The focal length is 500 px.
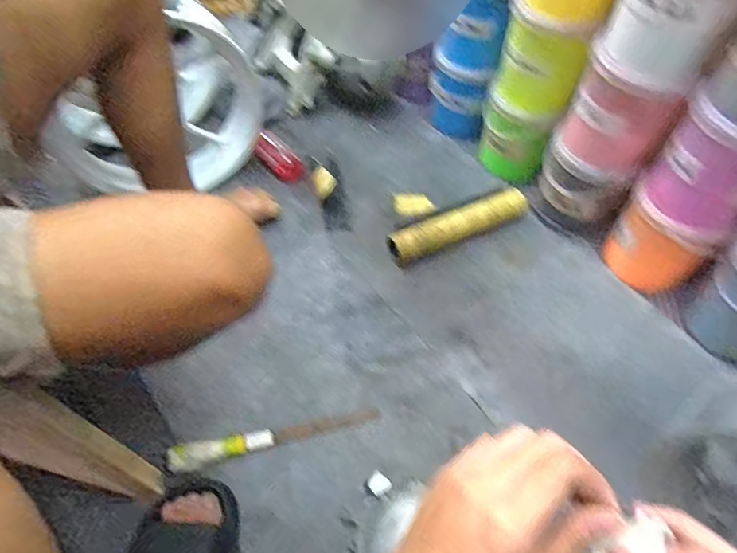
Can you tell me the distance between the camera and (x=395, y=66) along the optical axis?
108.3 cm

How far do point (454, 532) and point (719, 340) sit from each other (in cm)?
75.3

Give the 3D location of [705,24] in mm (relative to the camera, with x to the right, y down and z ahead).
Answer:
(428, -320, 632)

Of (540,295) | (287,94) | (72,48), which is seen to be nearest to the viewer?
(72,48)

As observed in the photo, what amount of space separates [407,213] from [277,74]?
1.502ft

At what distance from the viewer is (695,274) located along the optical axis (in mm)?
835

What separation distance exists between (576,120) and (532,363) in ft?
1.321

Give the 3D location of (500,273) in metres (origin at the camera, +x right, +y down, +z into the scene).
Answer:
(0.237, -0.005, 0.897)

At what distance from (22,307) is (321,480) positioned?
1.506ft

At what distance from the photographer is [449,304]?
2.770 feet

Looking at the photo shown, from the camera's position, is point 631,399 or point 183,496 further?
point 631,399

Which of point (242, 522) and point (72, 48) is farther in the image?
point (242, 522)

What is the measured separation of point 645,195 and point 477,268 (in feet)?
0.945

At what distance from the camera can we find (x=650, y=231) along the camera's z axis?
0.825 meters

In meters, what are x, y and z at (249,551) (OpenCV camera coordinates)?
(-0.151, 0.348, 0.632)

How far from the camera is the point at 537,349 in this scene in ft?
2.644

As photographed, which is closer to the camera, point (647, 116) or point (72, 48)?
point (72, 48)

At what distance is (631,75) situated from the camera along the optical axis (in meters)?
0.723

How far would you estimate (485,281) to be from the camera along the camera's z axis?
877 millimetres

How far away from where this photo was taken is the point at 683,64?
26.50 inches

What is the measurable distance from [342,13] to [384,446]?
970 millimetres

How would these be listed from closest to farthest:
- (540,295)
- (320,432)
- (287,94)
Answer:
(320,432)
(540,295)
(287,94)

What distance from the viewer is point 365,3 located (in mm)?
1159
